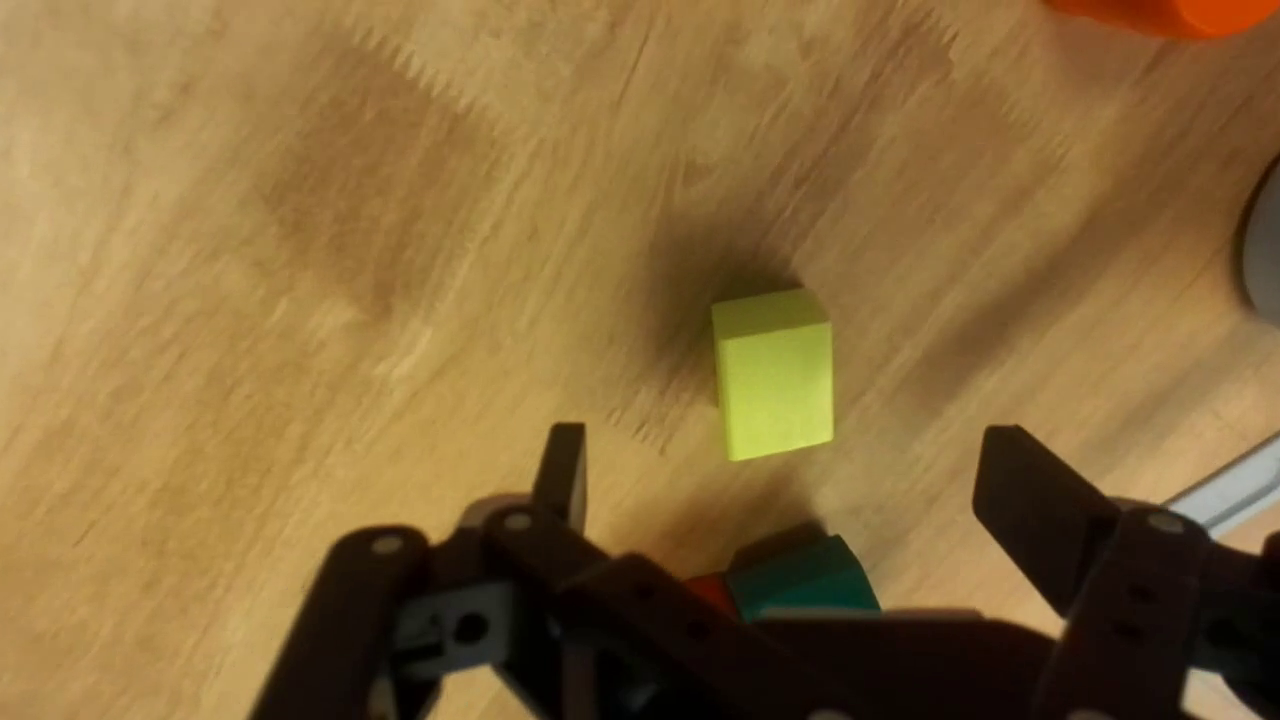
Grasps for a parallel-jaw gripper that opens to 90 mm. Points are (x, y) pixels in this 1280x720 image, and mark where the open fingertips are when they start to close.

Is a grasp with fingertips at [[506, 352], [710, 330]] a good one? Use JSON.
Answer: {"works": false, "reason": "finger_hits_object"}

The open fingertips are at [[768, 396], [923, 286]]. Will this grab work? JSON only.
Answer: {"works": false, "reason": "finger_hits_object"}

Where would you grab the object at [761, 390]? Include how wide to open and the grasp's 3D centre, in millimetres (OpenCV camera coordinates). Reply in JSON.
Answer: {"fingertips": [[661, 372], [839, 346]], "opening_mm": 51, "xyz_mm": [30, -1, 202]}

